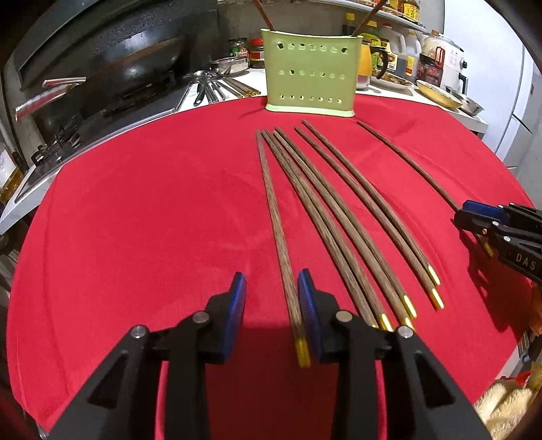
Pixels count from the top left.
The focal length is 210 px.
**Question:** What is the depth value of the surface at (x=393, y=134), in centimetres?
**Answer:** Around 24.3 cm.

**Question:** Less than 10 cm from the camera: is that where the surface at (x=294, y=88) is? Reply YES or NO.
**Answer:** NO

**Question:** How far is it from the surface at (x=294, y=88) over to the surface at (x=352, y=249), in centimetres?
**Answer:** About 24.4 cm apart.

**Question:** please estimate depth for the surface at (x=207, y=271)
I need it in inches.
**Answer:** Around 5.4 in.

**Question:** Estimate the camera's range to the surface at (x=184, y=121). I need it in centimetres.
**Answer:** Looks like 28.7 cm.

